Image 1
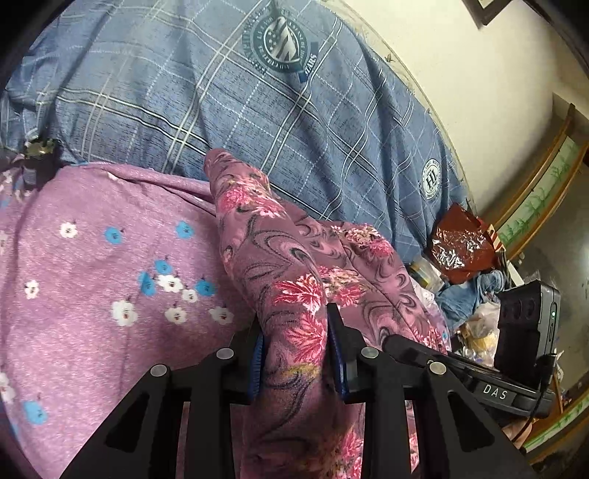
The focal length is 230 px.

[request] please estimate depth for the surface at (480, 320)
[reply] 717 millimeters.
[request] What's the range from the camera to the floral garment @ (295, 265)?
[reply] 105 millimeters.
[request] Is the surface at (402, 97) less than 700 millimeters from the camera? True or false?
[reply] True.
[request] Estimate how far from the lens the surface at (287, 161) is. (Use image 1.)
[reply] 280 millimeters.
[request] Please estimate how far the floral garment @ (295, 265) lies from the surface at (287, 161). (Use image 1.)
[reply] 214 millimeters.
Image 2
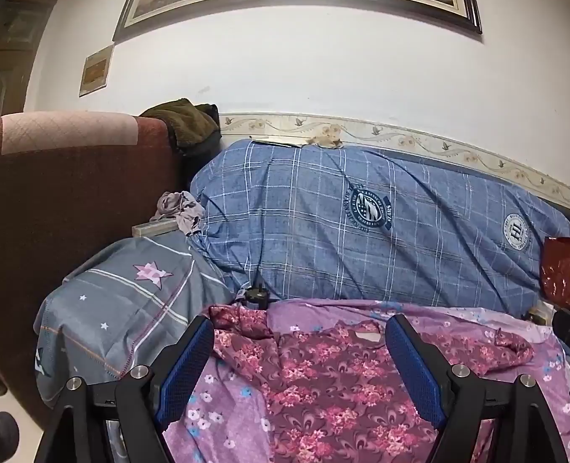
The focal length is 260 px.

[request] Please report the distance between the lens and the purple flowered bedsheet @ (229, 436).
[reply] 295 millimeters.
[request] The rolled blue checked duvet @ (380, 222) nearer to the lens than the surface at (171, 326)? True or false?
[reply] False.
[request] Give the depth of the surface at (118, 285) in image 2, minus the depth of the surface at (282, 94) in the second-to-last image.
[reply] 232 millimeters.
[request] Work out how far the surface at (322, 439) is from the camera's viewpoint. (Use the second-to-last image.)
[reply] 68 millimeters.
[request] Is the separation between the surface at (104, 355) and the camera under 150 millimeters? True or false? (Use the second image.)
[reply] False.
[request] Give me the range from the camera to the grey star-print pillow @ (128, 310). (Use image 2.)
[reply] 418 millimeters.
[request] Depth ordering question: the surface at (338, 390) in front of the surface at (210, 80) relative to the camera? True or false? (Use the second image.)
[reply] True.
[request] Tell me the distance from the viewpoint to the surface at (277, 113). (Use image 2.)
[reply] 953 millimeters.
